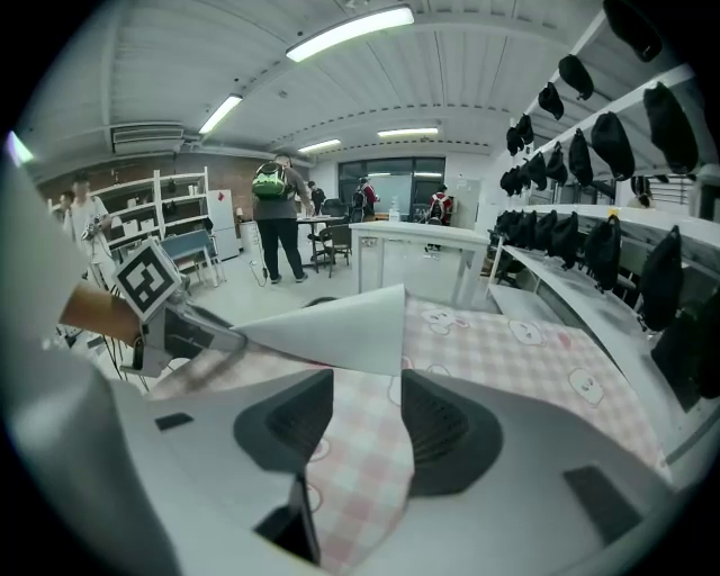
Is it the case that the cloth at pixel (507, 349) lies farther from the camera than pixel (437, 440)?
Yes.

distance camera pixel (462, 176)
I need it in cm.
Pixel (462, 176) sits about 343.6 centimeters away.

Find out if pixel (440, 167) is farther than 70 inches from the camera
Yes.

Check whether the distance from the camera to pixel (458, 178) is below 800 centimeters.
Yes.

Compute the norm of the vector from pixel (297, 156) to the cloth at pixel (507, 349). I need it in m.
Approximately 5.975 meters.

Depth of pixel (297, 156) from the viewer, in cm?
Around 404.6 centimeters.

